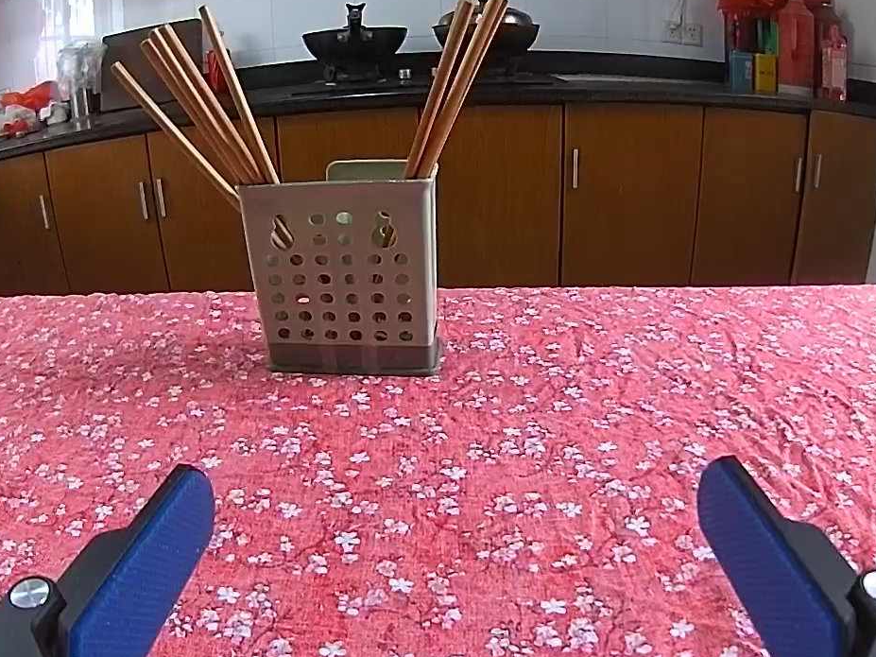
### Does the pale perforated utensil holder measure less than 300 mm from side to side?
Yes.

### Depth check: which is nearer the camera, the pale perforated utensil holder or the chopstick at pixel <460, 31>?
The chopstick.

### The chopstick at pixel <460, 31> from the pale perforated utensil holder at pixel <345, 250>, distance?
159 mm.

